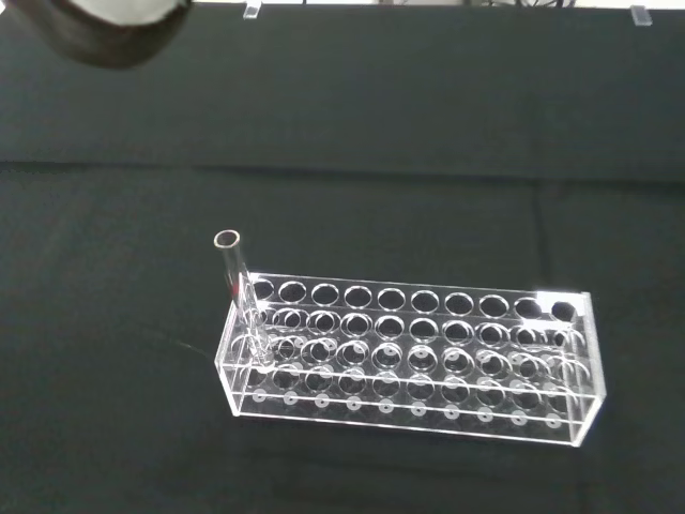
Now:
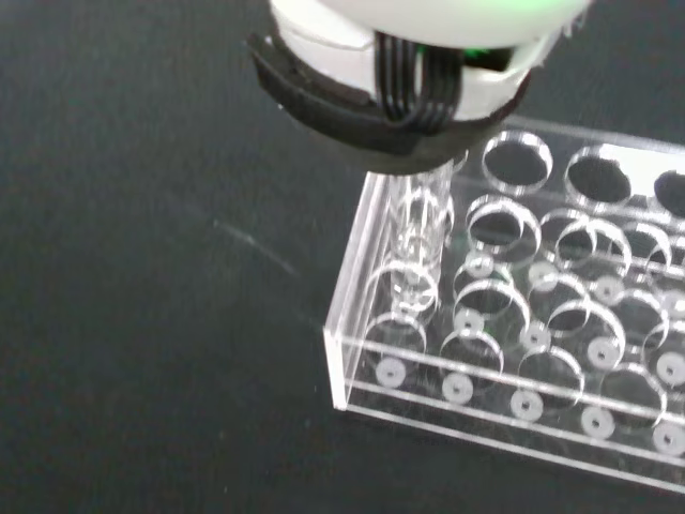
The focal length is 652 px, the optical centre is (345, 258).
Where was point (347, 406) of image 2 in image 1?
[240, 413]
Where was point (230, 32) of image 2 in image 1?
[174, 247]
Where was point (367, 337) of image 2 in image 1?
[246, 382]
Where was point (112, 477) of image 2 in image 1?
[126, 459]
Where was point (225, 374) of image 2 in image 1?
[178, 408]
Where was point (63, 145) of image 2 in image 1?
[90, 312]
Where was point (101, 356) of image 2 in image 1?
[117, 408]
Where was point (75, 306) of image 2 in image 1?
[102, 387]
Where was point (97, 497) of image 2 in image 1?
[120, 469]
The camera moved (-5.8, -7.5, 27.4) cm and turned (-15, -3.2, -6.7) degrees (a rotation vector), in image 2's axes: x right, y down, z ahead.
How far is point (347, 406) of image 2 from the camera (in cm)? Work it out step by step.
Match in image 1: (240, 413)
Lens distortion: small
Corrected for the turn = (240, 413) rotated by (15, 3.2, 6.7) degrees = (272, 229)
Parallax in y = 229 - 406 = -177 px
Pixels from centre = 229 - 258 = -29 px
Depth = (focal length · move down - pixels from centre · move ahead) / parallax = (652 · (-7.5) - (-29) · 27.4) / (-177) = (-4890 - (-794.6)) / (-177) = -4095.4 / (-177) = 23.1 cm
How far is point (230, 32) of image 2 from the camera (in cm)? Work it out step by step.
Match in image 1: (174, 247)
Lens distortion: small
Corrected for the turn = (174, 247) rotated by (15, 3.2, 6.7) degrees = (219, 54)
Parallax in y = 54 - 32 = 22 px
Pixels from centre = 54 - 258 = -204 px
Depth = (focal length · move down - pixels from centre · move ahead) / parallax = (652 · (-7.5) - (-204) · 27.4) / 22 = (-4890 - (-5589.6)) / 22 = 699.6 / 22 = 31.8 cm
